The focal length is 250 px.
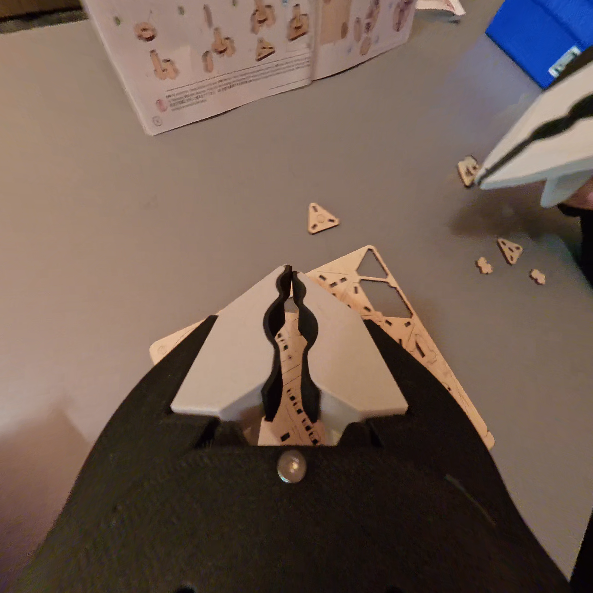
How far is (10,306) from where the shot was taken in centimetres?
14.6

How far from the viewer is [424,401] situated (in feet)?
0.219

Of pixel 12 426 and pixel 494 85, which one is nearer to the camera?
pixel 12 426

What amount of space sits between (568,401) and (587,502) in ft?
0.241

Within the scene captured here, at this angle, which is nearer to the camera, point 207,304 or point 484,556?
point 484,556

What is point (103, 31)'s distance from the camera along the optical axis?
155mm

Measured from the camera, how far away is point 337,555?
40 mm

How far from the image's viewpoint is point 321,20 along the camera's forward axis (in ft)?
0.751

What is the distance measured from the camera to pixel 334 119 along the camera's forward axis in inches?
10.05

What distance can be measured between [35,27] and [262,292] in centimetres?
31.6

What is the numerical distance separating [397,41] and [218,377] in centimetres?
44.6

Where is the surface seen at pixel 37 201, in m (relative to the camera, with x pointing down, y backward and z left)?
(-0.063, -0.166, 0.172)

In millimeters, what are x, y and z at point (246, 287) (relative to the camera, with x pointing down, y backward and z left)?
(-7, -183, 37)

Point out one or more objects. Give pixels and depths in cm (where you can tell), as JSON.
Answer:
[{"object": "loose wooden triangle", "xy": [322, 219], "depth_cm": 21.3}, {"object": "laser-cut wooden sheet", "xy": [430, 362]}, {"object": "open instruction booklet", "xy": [224, 64], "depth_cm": 20.4}, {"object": "blue box", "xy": [532, 38], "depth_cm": 35.2}]

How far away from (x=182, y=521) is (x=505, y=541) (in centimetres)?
5.5

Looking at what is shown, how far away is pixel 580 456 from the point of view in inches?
8.07

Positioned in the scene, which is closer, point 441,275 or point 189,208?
point 189,208

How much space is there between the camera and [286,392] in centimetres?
16.5
